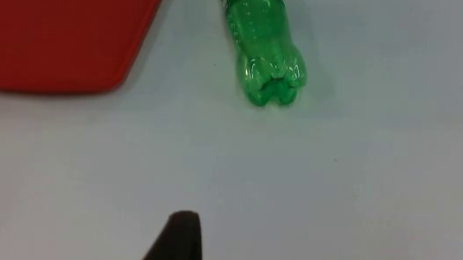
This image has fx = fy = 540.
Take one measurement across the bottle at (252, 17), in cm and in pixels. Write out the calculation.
Physical span ~ 5.5 cm
Opposite edges: (229, 26), (284, 7)
Span in the image = sqrt((284 - 229)**2 + (26 - 7)**2) = 58 px
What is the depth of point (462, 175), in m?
0.443
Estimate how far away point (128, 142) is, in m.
0.474
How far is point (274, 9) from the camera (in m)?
0.505
